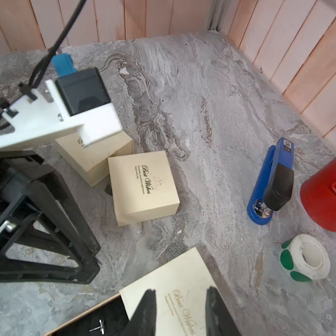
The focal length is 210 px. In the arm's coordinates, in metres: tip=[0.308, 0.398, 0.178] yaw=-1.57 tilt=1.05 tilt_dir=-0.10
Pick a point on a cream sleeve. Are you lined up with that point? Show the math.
Cream sleeve: pixel (180, 308)
Where the gripper would land if lowered straight down: (160, 315)
Error right in the picture ≈ 0.019 m
Error up in the picture ≈ 0.006 m
Picture right, in the arm's axes = (cos(yaw), sin(yaw)) = (cos(-1.57), sin(-1.57)) = (0.001, -1.000)
Picture up, in the arm's axes = (-sin(yaw), cos(yaw)) = (1.000, 0.001)
Move = error right * picture right + error up * picture up = 0.019 * (0.001, -1.000) + 0.006 * (1.000, 0.001) = (0.006, -0.019) m
Goal = tip + move = (0.308, 0.398) + (0.006, -0.019) = (0.314, 0.379) m
Length of the move = sqrt(0.006^2 + (-0.019)^2) = 0.01992 m
Lined up (within 0.02 m)? 0.01992 < 0.02, so yes
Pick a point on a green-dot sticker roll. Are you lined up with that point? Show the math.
Green-dot sticker roll: pixel (305, 256)
Where the gripper would land if lowered straight down: (160, 315)
Error right in the picture ≈ 0.186 m
Error up in the picture ≈ 0.064 m
Picture right, in the arm's axes = (cos(yaw), sin(yaw)) = (cos(-1.57), sin(-1.57)) = (0.001, -1.000)
Picture up, in the arm's axes = (-sin(yaw), cos(yaw)) = (1.000, 0.001)
Move = error right * picture right + error up * picture up = 0.186 * (0.001, -1.000) + 0.064 * (1.000, 0.001) = (0.064, -0.186) m
Goal = tip + move = (0.308, 0.398) + (0.064, -0.186) = (0.372, 0.212) m
Length of the move = sqrt(0.064^2 + (-0.186)^2) = 0.197 m
Lined up (within 0.02 m)? 0.197 >= 0.02, so no
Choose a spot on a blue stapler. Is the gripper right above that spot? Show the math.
Blue stapler: pixel (272, 186)
Where the gripper would land if lowered straight down: (160, 315)
Error right in the picture ≈ 0.137 m
Error up in the picture ≈ 0.137 m
Picture right, in the arm's axes = (cos(yaw), sin(yaw)) = (cos(-1.57), sin(-1.57)) = (0.001, -1.000)
Picture up, in the arm's axes = (-sin(yaw), cos(yaw)) = (1.000, 0.001)
Move = error right * picture right + error up * picture up = 0.137 * (0.001, -1.000) + 0.137 * (1.000, 0.001) = (0.137, -0.137) m
Goal = tip + move = (0.308, 0.398) + (0.137, -0.137) = (0.445, 0.261) m
Length of the move = sqrt(0.137^2 + (-0.137)^2) = 0.194 m
Lined up (within 0.02 m)? 0.194 >= 0.02, so no
